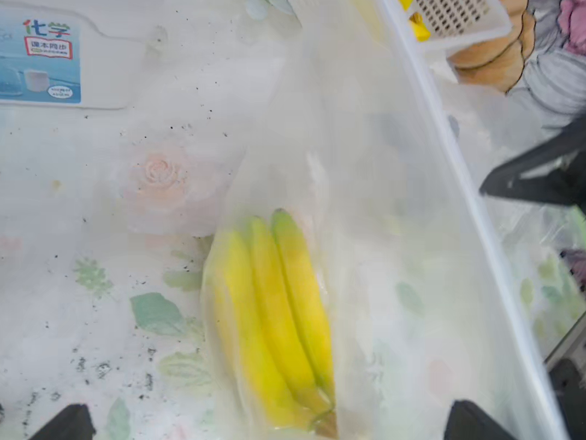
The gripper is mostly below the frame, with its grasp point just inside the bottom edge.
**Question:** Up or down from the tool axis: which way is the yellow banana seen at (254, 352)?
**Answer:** Down.

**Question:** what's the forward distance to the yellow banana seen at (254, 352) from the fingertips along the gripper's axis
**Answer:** 165 mm.

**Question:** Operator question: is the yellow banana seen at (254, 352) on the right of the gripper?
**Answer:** No.

